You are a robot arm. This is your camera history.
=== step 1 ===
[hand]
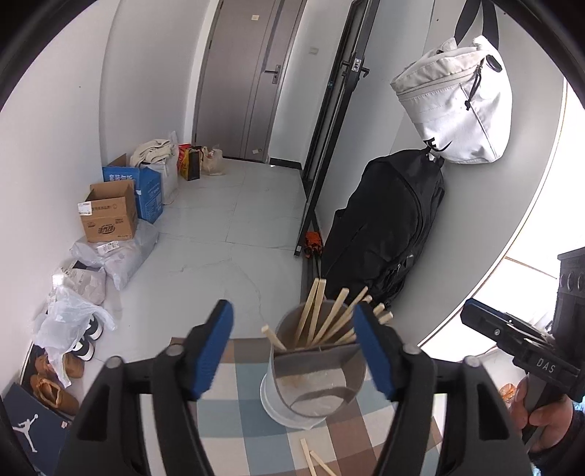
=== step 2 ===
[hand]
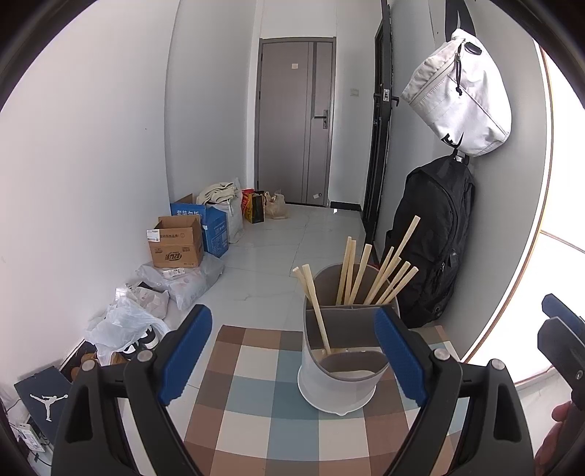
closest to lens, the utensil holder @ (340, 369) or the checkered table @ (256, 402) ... utensil holder
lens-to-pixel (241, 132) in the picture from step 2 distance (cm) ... 211.6
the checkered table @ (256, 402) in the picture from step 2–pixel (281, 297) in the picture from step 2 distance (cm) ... 86.8
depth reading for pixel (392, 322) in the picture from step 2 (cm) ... 9.2
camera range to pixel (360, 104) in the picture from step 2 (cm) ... 194.4
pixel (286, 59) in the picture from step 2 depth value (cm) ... 182.1
